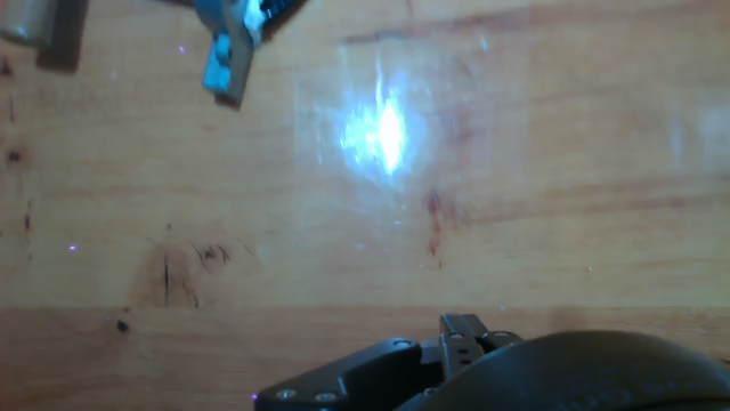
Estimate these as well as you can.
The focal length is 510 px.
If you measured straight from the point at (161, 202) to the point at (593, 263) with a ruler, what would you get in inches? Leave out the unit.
13.5
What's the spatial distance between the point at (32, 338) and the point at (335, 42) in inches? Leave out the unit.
13.5
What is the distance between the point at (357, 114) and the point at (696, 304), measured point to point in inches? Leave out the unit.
11.8
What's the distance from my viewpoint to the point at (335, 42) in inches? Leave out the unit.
16.4
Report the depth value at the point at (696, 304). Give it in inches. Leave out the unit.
15.6
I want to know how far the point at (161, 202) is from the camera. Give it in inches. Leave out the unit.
16.4
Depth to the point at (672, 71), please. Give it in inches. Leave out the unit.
15.9
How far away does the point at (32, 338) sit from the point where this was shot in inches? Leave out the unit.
16.4
